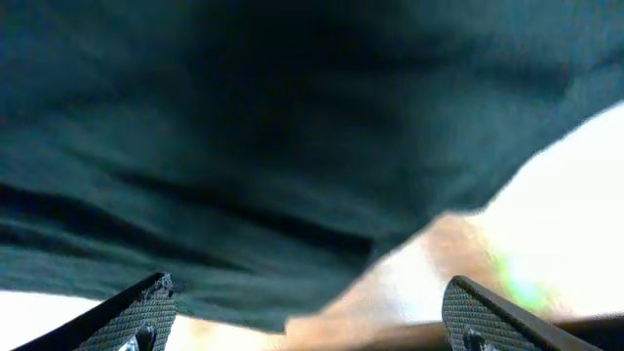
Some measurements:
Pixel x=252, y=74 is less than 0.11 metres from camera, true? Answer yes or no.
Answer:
yes
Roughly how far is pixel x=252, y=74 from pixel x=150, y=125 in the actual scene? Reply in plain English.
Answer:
I'd say 0.026 metres.
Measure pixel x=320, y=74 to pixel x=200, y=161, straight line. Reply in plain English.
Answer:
approx 0.035 metres
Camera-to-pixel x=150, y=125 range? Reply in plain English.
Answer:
0.069 metres.
